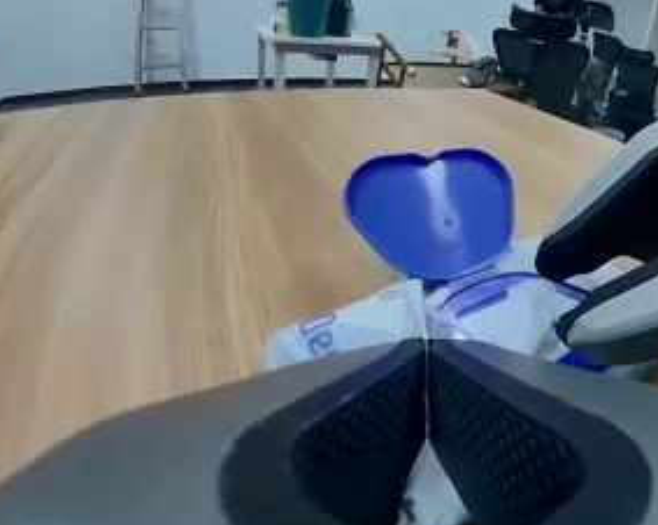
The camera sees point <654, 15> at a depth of 274.1 centimetres.
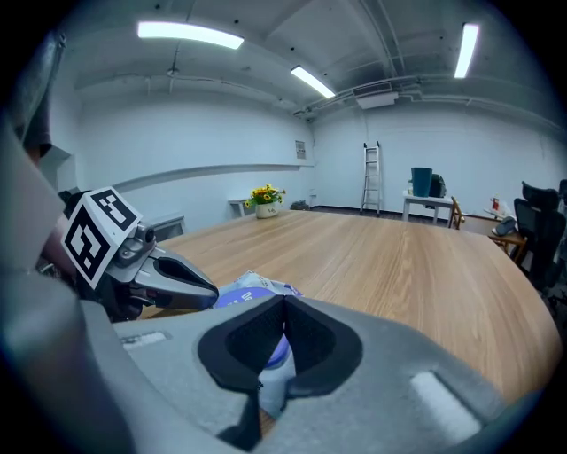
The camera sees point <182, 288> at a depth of 12.1 centimetres.
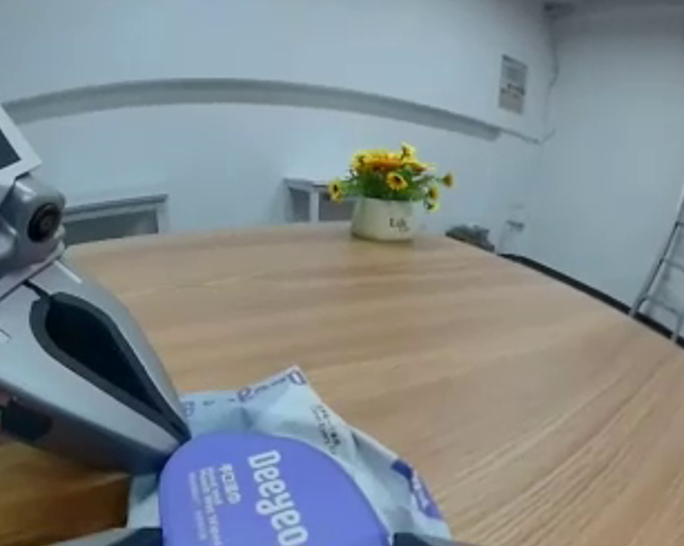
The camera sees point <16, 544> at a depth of 6.8 centimetres.
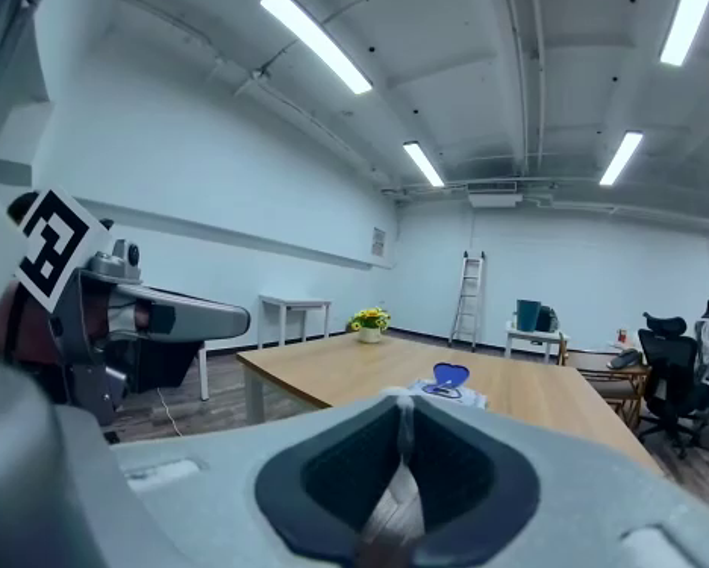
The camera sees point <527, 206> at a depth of 331.3 centimetres.
